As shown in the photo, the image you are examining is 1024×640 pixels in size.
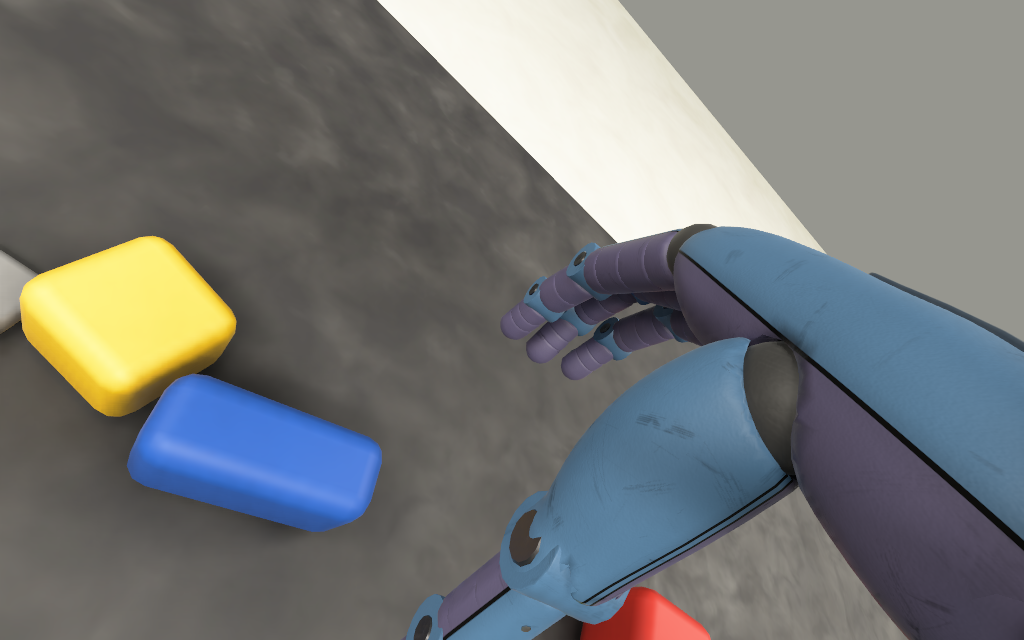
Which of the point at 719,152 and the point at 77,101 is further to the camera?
the point at 719,152

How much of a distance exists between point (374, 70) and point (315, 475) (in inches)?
12.66

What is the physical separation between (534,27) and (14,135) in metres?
2.71

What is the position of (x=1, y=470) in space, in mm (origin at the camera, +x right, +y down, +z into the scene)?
(-177, 52, 175)

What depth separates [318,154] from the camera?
0.32m

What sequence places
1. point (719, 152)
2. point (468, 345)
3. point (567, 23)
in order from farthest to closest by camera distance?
1. point (719, 152)
2. point (567, 23)
3. point (468, 345)

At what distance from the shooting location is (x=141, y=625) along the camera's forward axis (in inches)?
7.11

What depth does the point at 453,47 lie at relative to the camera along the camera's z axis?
1963 mm

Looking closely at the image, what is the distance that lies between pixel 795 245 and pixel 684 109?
3.92 meters

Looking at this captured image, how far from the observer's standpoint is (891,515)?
5.9 cm

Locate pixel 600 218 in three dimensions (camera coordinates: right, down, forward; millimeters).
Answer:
(376, -431, 2134)

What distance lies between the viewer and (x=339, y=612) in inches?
8.71

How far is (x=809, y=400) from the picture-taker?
0.239 ft

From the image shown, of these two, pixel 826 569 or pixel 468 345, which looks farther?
pixel 826 569

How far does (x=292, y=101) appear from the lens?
1.064 feet

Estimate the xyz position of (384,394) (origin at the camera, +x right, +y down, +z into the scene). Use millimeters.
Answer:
(-71, 41, 279)

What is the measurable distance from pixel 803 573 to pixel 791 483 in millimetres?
507

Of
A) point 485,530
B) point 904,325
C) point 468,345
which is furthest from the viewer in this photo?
point 468,345

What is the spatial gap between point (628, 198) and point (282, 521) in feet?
7.76

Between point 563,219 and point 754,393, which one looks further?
point 563,219

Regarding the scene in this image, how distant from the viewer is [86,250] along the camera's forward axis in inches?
8.58

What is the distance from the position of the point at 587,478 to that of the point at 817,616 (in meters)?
0.52

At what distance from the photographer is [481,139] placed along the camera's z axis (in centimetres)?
44.0
